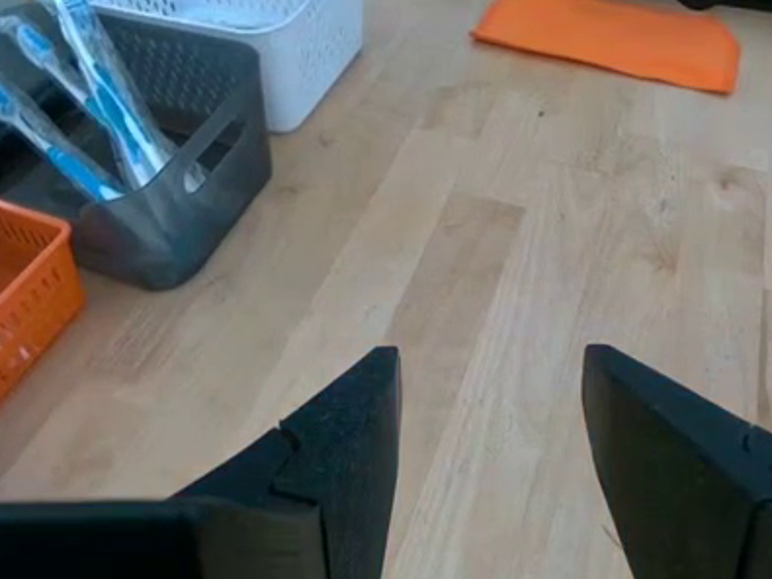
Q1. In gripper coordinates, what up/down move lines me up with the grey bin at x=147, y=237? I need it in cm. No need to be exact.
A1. 5 cm down.

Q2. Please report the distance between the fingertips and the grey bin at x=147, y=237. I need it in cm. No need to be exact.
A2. 27 cm.

